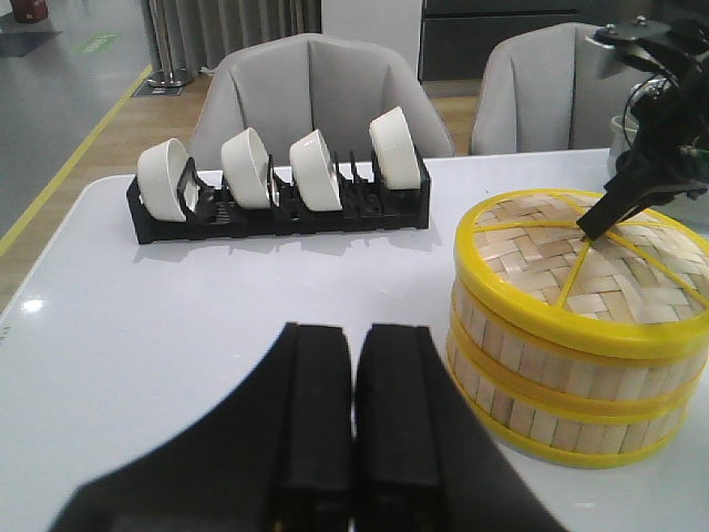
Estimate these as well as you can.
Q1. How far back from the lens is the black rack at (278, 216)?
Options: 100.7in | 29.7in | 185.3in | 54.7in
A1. 29.7in

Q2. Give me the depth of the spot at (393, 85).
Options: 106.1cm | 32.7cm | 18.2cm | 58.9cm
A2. 106.1cm

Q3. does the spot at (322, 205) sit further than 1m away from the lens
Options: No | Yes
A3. No

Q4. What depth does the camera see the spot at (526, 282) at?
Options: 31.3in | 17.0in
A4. 17.0in

